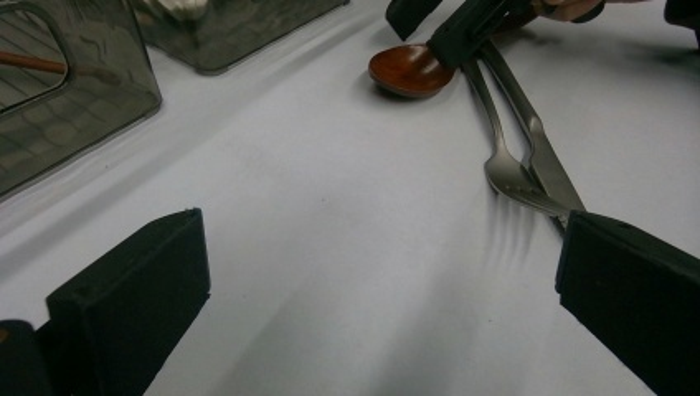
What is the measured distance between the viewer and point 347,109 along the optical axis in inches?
7.80

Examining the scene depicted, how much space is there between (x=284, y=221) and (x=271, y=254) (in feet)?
0.053

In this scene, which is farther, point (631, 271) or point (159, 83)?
point (159, 83)

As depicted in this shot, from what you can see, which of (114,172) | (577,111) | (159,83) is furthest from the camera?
(577,111)

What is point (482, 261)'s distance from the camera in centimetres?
14.8

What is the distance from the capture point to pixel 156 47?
0.687ft

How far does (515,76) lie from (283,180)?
18.0 cm

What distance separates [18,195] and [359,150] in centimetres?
14.3

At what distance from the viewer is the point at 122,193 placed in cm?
14.7

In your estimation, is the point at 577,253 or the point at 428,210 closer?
the point at 577,253

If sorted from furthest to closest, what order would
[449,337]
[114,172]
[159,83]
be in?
[159,83]
[114,172]
[449,337]

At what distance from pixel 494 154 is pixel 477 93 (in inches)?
2.10

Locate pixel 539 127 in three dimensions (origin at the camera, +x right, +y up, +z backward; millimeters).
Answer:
(107, 40, -201)

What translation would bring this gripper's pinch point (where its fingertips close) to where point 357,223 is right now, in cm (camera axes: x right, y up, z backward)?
(-0.6, -0.3, -3.9)

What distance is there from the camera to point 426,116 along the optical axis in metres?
0.203

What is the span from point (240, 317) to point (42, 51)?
0.617ft

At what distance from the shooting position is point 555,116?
0.719 ft

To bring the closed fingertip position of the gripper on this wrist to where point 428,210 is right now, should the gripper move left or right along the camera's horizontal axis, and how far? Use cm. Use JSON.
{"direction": "right", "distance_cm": 2.6}

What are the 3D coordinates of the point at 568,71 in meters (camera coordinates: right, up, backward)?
(0.157, 0.091, -0.256)

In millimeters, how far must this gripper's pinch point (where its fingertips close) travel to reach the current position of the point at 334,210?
45

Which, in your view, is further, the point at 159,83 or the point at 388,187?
the point at 159,83

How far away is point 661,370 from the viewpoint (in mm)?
62

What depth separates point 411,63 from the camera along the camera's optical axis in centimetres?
20.9

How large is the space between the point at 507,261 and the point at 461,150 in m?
0.065

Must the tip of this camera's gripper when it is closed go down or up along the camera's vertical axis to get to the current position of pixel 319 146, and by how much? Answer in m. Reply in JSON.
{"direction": "up", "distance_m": 0.033}

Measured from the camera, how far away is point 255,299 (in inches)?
5.00

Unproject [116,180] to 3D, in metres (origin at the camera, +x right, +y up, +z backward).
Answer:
(-0.099, 0.007, -0.151)
